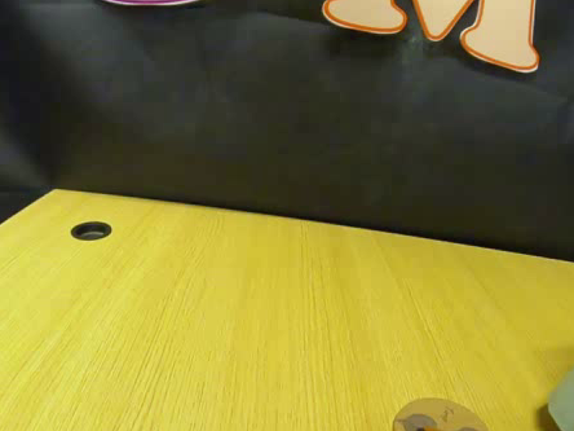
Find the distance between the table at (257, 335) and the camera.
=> In camera coordinates, the table at (257, 335) has a depth of 377 millimetres.
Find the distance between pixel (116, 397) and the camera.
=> In camera coordinates, pixel (116, 397) has a depth of 272 millimetres.
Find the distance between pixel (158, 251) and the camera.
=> In camera coordinates, pixel (158, 251) has a depth of 491 millimetres.
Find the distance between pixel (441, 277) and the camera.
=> In camera coordinates, pixel (441, 277) has a depth of 538 millimetres.
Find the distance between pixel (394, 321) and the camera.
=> In camera coordinates, pixel (394, 321) has a depth of 423 millimetres.
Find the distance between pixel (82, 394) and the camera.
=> In camera coordinates, pixel (82, 394) has a depth of 267 millimetres.
